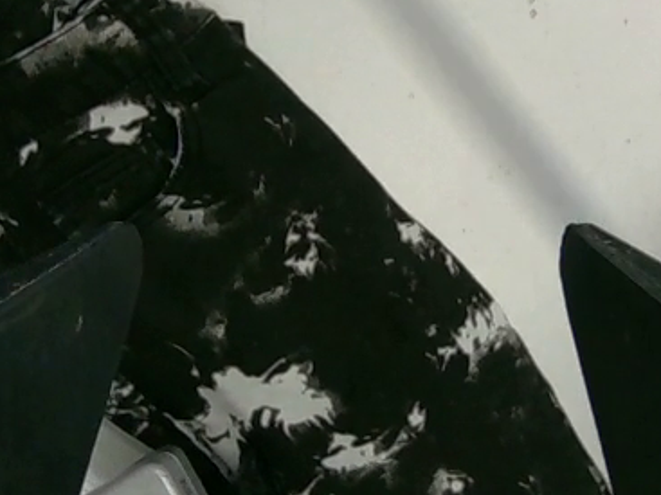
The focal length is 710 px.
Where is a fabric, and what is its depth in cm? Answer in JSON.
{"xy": [373, 409], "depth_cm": 40.3}
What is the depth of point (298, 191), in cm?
37.7
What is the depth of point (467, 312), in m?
0.43
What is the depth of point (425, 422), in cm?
41.8
